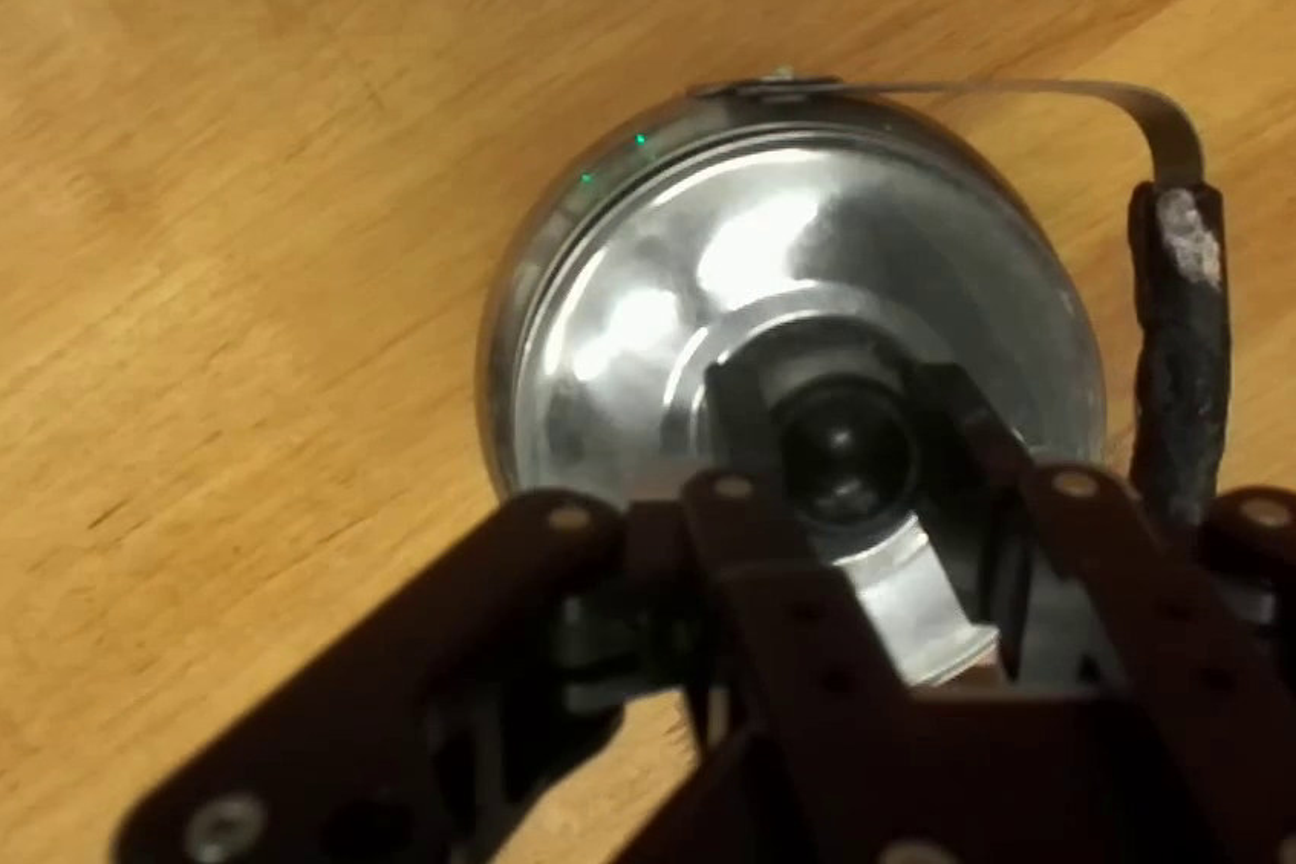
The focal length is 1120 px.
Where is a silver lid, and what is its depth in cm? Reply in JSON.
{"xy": [759, 216], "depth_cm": 17.5}
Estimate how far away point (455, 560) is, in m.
0.112
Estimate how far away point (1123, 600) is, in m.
0.101
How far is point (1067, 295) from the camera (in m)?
0.180
